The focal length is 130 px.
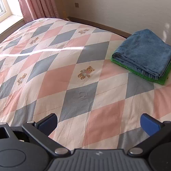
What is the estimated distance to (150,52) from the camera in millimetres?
501

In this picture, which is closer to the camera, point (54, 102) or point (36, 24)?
point (54, 102)

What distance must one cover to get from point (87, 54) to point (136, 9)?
1.07 metres

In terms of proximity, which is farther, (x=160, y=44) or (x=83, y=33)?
(x=83, y=33)

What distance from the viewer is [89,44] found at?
666 millimetres

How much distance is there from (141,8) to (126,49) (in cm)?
101.8

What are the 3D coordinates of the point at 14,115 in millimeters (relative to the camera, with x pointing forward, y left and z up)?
(519, 336, -139)

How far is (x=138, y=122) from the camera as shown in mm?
416

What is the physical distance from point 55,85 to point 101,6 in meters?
1.48

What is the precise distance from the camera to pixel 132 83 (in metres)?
0.50

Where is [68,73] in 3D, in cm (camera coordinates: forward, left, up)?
(57.0, 7.9, 5.3)

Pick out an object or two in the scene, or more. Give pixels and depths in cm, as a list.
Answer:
- folded green knit garment (164,75): 47.0 cm

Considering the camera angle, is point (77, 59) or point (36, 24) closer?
point (77, 59)

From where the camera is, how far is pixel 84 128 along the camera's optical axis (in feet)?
1.42

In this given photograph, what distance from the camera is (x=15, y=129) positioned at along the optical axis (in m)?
0.09

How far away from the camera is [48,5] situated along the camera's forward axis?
1.57 m

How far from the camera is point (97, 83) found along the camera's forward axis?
536 millimetres

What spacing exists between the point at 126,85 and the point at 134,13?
3.924 ft
